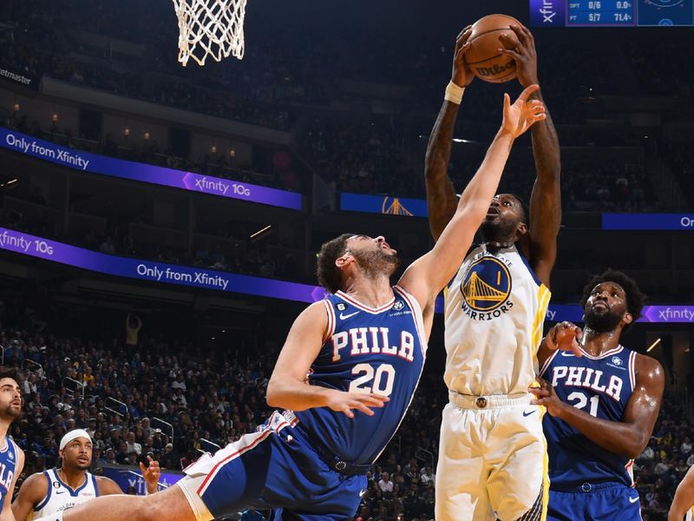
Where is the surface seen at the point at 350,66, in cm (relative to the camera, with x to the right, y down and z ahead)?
(11, -730, 3528)

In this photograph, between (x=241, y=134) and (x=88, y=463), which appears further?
(x=241, y=134)

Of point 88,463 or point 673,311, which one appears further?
point 673,311

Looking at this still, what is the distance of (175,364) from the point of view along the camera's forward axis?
24.1 meters

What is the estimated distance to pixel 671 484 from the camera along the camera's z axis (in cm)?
1955

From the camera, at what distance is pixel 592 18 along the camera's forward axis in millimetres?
27312

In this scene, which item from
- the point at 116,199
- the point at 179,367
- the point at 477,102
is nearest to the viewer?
the point at 179,367

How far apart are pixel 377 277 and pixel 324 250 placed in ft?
0.94

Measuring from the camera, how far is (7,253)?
24.5 meters

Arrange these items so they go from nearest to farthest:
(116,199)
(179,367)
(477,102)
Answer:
1. (179,367)
2. (116,199)
3. (477,102)

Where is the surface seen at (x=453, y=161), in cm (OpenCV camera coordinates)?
(375, -350, 3303)

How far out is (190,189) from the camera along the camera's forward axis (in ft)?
90.3

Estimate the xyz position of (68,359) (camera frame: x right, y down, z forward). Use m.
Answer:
(-6.13, 2.18, 20.59)

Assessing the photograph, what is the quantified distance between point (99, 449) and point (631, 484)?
1363 centimetres

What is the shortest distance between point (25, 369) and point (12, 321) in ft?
16.6

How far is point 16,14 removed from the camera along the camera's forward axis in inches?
1127

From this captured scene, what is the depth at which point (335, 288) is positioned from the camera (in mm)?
4297

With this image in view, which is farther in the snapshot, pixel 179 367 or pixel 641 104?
pixel 641 104

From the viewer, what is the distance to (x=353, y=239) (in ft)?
13.9

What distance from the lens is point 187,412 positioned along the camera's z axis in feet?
69.6

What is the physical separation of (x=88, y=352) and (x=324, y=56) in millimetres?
15995

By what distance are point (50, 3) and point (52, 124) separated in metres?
4.95

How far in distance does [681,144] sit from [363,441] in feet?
104
